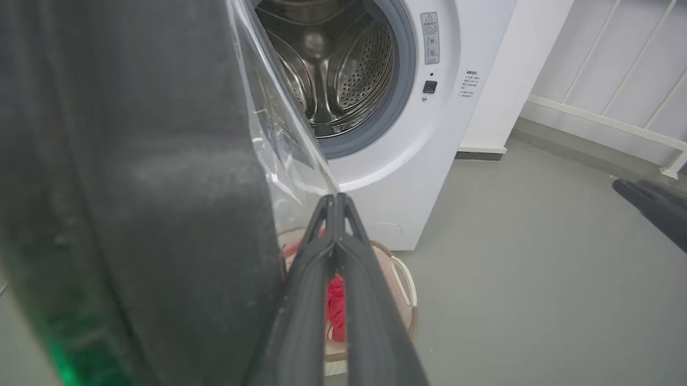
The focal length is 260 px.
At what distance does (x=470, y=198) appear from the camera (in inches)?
41.79

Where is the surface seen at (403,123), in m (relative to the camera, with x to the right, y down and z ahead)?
(0.125, -0.128, 0.537)

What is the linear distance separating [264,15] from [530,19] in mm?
969

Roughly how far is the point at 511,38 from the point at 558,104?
0.914m

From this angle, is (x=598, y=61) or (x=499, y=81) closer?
(x=499, y=81)

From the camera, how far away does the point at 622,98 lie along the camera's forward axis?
139.8 cm

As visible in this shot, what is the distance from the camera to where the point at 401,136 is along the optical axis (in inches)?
21.77

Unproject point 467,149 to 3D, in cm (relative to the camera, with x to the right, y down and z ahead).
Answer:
(60.4, -17.7, 126.3)

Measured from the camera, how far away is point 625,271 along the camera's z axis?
813 millimetres

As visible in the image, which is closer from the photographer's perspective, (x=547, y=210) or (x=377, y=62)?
(x=377, y=62)

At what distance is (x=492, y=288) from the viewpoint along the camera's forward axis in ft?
2.388

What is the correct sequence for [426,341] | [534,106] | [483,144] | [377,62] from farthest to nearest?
[534,106], [483,144], [377,62], [426,341]

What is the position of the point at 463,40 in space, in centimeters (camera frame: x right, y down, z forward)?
(20.4, -24.4, 43.2)

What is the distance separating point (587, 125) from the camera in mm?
1563

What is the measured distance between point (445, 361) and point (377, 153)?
1.571 ft

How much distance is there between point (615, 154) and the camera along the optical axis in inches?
58.52

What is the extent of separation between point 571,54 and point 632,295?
1366mm

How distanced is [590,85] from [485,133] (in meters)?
0.866

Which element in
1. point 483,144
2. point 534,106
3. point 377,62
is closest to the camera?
point 377,62

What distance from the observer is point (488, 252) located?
32.89 inches

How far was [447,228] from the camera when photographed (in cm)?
90.3

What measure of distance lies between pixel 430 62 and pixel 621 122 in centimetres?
177.7

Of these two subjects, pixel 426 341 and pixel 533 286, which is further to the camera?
pixel 533 286
